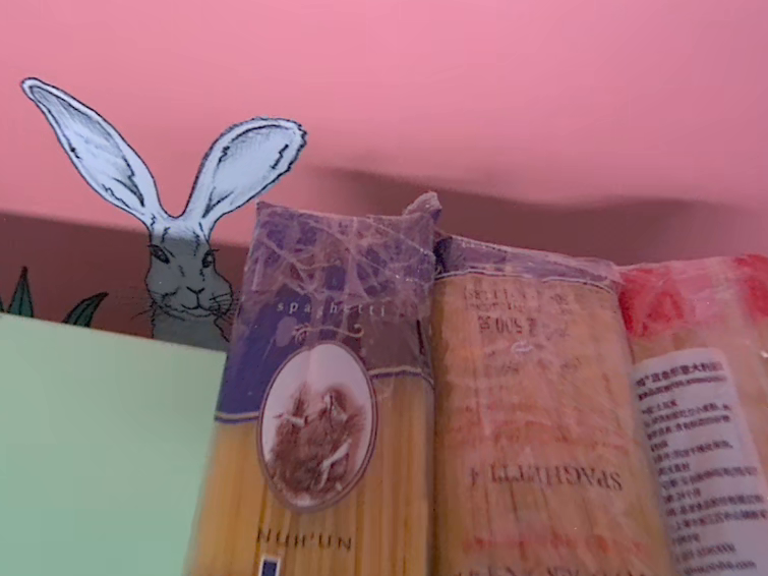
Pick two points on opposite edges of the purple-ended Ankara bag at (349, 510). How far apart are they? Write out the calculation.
Real span ≈ 7.0 cm
Endpoints: (200, 508), (431, 512)
Apparent span = √((431 − 200)² + (512 − 508)²) = 231 px
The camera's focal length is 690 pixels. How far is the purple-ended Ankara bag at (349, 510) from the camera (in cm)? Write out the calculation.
Distance from the camera = focal length × real span / apparent span = 690 × 7.0 / 231 = 20.9 cm
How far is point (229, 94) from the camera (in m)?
0.378
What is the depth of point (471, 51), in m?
0.334
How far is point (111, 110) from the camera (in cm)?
40.0
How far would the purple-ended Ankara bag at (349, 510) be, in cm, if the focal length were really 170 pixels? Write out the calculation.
Distance from the camera = focal length × real span / apparent span = 170 × 7.0 / 231 = 5.2 cm
